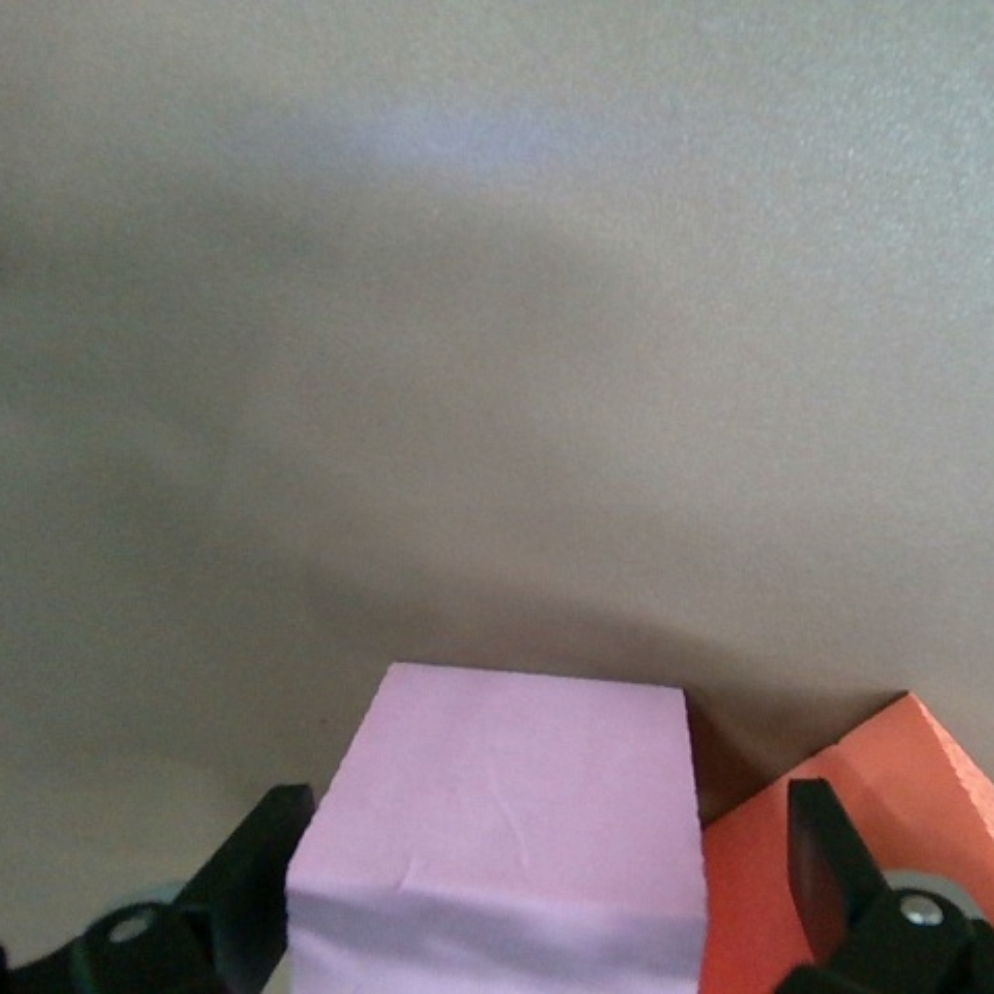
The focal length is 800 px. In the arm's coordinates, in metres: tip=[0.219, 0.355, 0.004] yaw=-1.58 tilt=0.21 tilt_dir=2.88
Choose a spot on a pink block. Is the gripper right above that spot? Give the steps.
Pink block: at (504, 837)
Spot straight below the gripper: (559, 760)
Offset right in the image ≈ -0.004 m
Offset up in the image ≈ 0.019 m (as if seen from straight overhead; perspective puts the point's pixel below the landing spot)
Image right, in the arm's axes = (cos(yaw), sin(yaw)) = (cos(-1.58), sin(-1.58)) = (-0.009, -1.000)
Image up, in the arm's axes = (-sin(yaw), cos(yaw)) = (1.000, -0.009)
Move = offset right × image right + offset up × image up = -0.004 × (-0.009, -1.000) + 0.019 × (1.000, -0.009) = (0.019, 0.004) m
Goal = tip + move = (0.219, 0.355) + (0.019, 0.004) = (0.238, 0.359) m
Length of the move = √(0.019² + 0.004²) = 0.019 m
Lined up (within 0.02 m)? 0.019 < 0.02, so yes
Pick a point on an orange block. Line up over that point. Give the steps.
Orange block: at (926, 812)
Spot straight below the gripper: (559, 760)
Offset right in the image ≈ 0.067 m
Offset up in the image ≈ 0.014 m (as if seen from straight overhead; perspective puts the point's pixel below the landing spot)
Image right, in the arm's axes = (cos(yaw), sin(yaw)) = (cos(-1.58), sin(-1.58)) = (-0.009, -1.000)
Image up, in the arm's axes = (-sin(yaw), cos(yaw)) = (1.000, -0.009)
Move = offset right × image right + offset up × image up = 0.067 × (-0.009, -1.000) + 0.014 × (1.000, -0.009) = (0.013, -0.067) m
Goal = tip + move = (0.219, 0.355) + (0.013, -0.067) = (0.232, 0.288) m
Length of the move = √(0.013² + (-0.067)²) = 0.068 m
Lined up to begin with (within 0.02 m)? 0.068 ≥ 0.02, so no
